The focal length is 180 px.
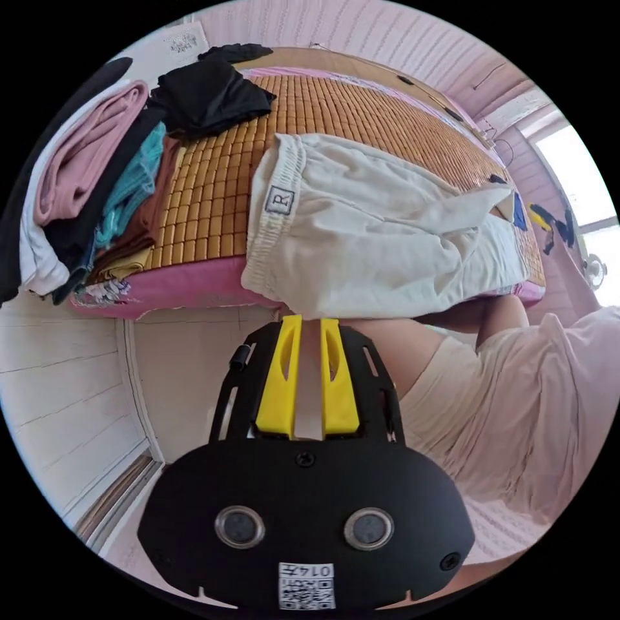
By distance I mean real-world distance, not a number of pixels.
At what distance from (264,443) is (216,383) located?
0.700 m

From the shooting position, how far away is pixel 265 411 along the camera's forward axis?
0.211 ft

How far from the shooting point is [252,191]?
0.215 m

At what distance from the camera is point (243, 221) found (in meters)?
0.230

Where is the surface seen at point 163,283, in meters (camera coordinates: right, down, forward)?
(-0.231, -0.050, 0.223)

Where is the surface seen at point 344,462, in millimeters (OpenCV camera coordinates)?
(10, 45, 44)

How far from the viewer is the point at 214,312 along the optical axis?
24.52 inches

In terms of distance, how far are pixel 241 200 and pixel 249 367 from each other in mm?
259

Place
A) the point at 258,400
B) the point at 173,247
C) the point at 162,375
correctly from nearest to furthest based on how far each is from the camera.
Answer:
the point at 258,400
the point at 173,247
the point at 162,375

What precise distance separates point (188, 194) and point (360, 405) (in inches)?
14.01

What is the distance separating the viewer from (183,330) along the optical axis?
1.966 ft

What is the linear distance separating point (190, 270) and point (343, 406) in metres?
0.265

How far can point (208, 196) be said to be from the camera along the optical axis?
222 millimetres

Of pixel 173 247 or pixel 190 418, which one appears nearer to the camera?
pixel 173 247

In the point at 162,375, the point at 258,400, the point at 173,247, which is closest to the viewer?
the point at 258,400

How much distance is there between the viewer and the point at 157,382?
56.6 cm

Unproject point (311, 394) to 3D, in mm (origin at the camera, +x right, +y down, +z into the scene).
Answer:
(-2, 308, 665)

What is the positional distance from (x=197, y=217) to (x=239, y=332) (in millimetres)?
473

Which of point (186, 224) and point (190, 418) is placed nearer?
point (186, 224)

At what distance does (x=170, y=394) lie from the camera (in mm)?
574

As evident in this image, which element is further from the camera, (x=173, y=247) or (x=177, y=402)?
(x=177, y=402)

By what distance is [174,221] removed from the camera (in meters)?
0.212

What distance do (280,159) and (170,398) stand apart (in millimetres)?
880
